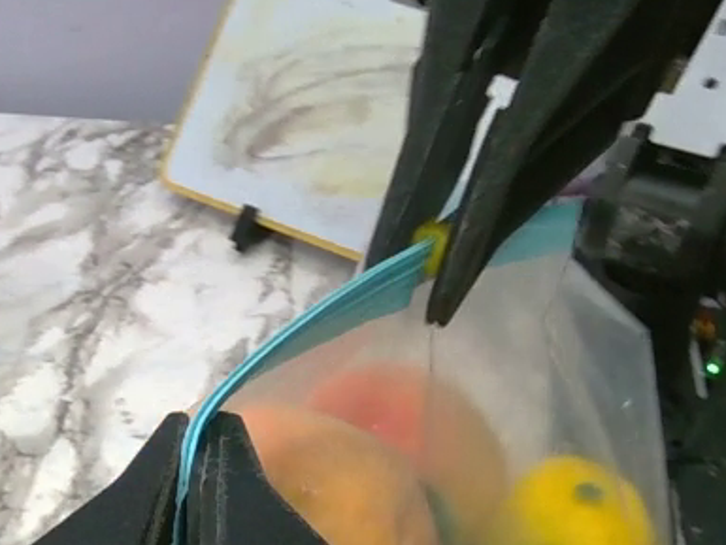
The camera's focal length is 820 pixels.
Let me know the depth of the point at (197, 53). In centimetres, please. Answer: Its depth is about 82.1 centimetres.
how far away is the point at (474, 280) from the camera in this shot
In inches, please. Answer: Maybe 7.5 inches.
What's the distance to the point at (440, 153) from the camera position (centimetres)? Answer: Close to 18.4 centimetres.
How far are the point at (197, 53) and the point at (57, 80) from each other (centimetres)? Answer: Around 16.9 centimetres.
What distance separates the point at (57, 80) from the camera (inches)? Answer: Estimated at 34.0 inches.
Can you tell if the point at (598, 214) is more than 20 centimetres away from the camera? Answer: yes
